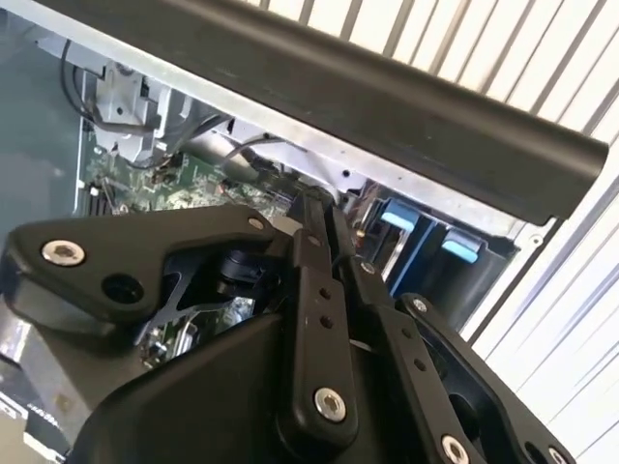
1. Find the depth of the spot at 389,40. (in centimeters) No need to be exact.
30 centimeters
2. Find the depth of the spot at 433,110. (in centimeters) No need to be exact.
16 centimeters
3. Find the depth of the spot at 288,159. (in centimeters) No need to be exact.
26 centimeters
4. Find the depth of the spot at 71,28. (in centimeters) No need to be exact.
21 centimeters
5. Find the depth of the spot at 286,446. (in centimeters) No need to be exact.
6 centimeters
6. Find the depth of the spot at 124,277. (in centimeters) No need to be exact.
7 centimeters
